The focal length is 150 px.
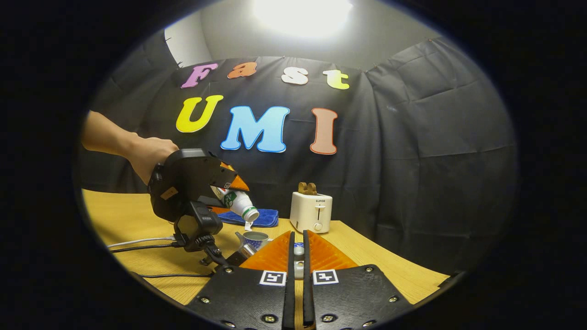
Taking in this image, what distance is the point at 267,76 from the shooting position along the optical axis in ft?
2.67

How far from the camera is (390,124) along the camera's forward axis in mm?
621

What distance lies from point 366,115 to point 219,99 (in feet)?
3.04

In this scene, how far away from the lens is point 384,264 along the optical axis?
8.53 inches

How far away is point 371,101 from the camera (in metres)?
0.76

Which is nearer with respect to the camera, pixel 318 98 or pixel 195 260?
pixel 195 260

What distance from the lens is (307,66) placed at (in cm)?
85.4

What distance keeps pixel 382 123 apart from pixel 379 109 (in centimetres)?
11.5

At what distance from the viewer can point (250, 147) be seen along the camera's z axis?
2.379 feet

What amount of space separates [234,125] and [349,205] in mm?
795

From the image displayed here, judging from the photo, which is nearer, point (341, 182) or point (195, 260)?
point (195, 260)

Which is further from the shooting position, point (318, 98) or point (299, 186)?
point (318, 98)

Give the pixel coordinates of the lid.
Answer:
(298, 250)

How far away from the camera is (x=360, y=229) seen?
62.5 cm

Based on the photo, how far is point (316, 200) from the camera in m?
0.49

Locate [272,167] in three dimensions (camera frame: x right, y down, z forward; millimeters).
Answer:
(-114, -4, 727)

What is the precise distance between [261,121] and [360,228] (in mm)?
826

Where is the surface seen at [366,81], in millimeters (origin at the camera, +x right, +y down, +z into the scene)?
(537, -747, 815)
